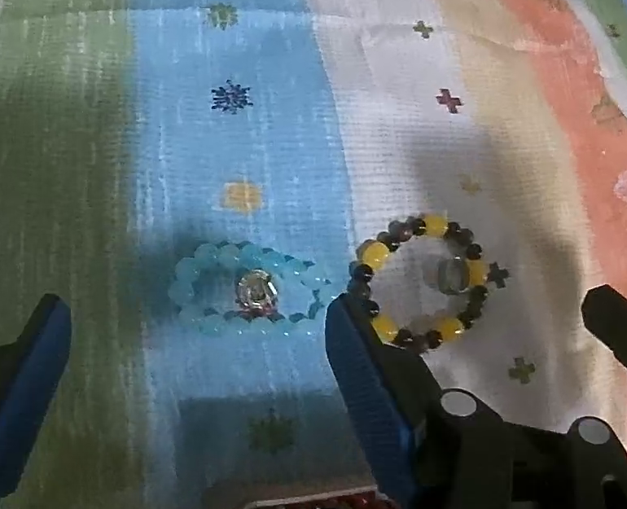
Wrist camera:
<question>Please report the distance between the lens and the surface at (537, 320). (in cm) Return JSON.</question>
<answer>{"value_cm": 28.0}</answer>
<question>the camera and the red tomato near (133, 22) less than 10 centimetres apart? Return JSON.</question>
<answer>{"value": null}</answer>
